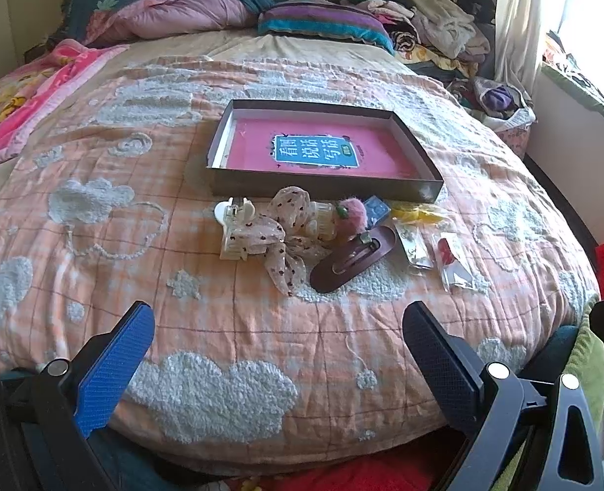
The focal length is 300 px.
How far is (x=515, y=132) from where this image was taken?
1242 millimetres

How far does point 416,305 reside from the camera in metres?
0.108

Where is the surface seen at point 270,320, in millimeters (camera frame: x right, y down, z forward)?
(-27, 67, 266)

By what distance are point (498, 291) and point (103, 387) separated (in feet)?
1.267

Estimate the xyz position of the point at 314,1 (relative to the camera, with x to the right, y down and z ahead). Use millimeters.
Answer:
(91, -1171, 1122)

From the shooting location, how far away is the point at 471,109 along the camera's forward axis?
52.94 inches

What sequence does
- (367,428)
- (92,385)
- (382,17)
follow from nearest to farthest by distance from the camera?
(92,385) → (367,428) → (382,17)

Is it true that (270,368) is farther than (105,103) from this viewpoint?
No

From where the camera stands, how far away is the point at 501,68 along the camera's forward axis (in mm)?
1353

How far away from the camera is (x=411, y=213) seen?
352 millimetres

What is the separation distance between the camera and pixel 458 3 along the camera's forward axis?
140.4 centimetres

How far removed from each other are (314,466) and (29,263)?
39.5 cm

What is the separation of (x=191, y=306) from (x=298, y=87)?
0.576 m

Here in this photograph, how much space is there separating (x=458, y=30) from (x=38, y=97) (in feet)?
6.792

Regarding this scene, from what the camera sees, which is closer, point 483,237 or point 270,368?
point 270,368

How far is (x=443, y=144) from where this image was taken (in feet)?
1.733

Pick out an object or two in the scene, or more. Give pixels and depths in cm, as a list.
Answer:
- shallow grey box (328, 192): 36.2 cm
- dark brown hair clip (351, 259): 30.4 cm
- dotted fabric bow (284, 236): 28.9 cm
- pink pompom (353, 212): 30.3 cm

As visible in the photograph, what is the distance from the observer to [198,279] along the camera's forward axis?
0.279 m
